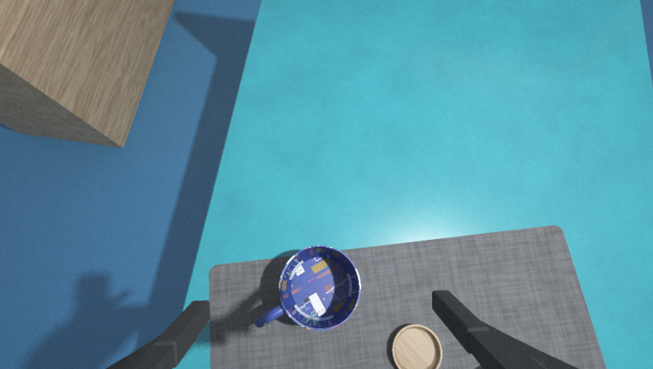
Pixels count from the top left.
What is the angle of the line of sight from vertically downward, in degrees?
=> 17 degrees
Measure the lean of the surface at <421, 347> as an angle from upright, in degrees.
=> 90 degrees
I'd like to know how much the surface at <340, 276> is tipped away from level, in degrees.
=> 0 degrees
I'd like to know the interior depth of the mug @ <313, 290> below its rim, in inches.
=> 2 inches
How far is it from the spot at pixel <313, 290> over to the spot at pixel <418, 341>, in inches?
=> 5 inches
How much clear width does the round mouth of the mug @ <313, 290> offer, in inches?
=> 3 inches
